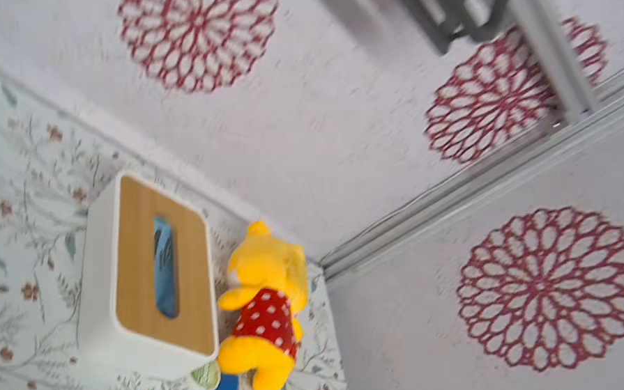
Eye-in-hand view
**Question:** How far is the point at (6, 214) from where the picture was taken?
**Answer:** It's roughly 388 mm from the lens.

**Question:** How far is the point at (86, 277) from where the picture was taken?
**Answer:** It's roughly 413 mm from the lens.

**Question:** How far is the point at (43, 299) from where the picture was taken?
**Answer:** It's roughly 372 mm from the lens.

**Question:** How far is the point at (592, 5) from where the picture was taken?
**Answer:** It's roughly 624 mm from the lens.

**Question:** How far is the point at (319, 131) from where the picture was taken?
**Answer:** It's roughly 668 mm from the lens.

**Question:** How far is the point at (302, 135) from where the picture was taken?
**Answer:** It's roughly 667 mm from the lens.

